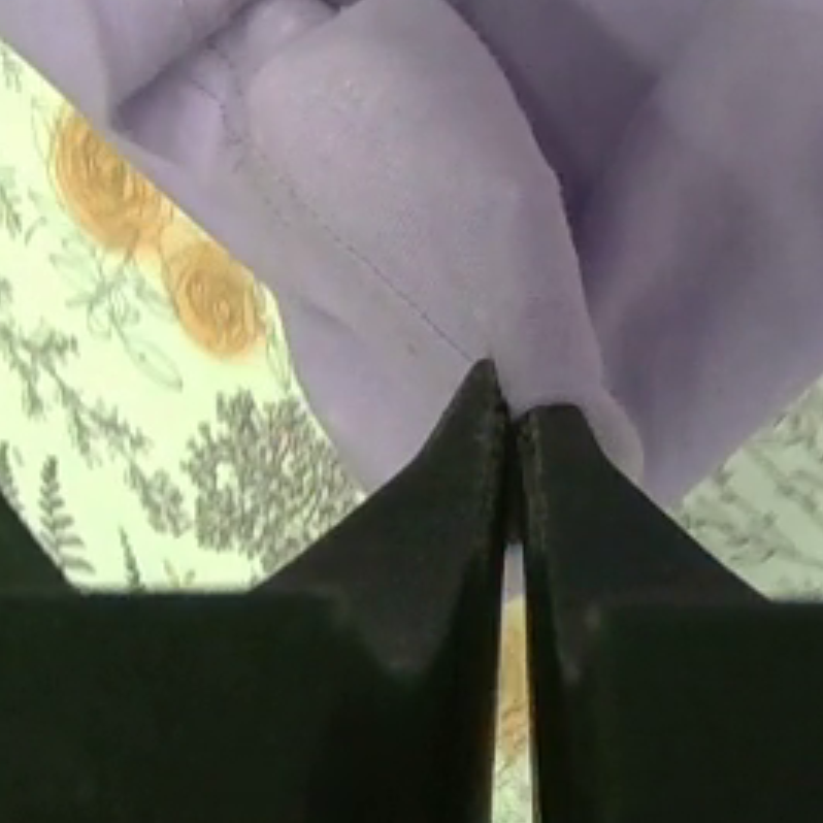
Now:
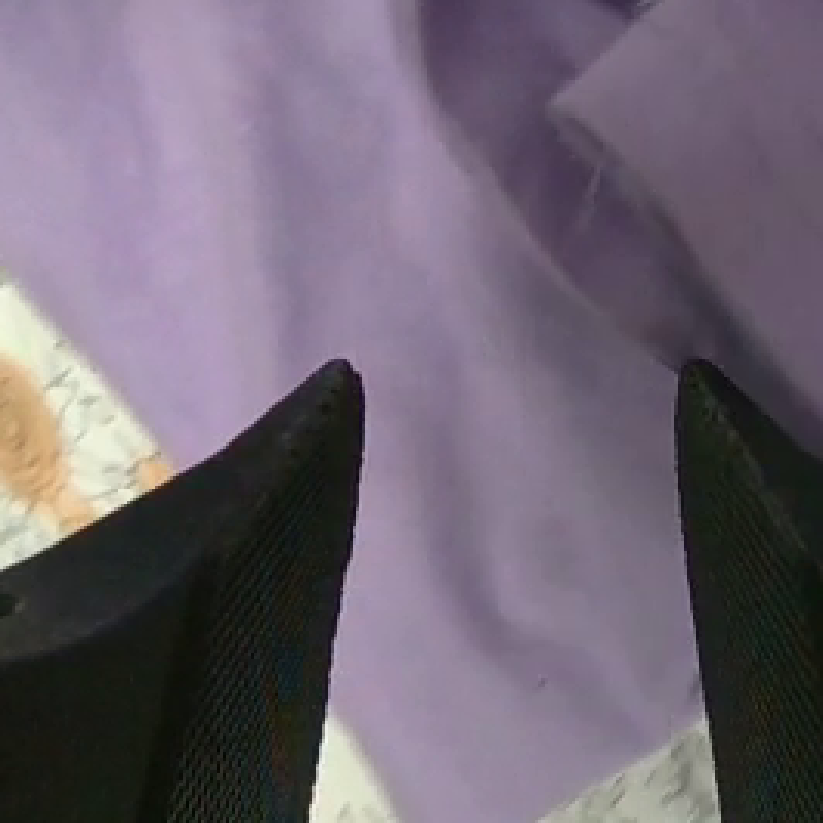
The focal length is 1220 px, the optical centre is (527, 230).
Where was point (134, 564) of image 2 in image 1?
on the gripper
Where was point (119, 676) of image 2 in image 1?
on the gripper
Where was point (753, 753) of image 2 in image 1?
on the gripper
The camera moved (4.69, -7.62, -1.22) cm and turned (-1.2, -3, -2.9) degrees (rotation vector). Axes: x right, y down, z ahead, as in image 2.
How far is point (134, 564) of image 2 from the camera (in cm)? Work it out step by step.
Match in image 1: it moves with the camera, so can't triangulate
Depth ≈ 8.4 cm
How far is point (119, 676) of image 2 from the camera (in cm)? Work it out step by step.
Match in image 1: it moves with the camera, so can't triangulate
Depth ≈ 6.2 cm
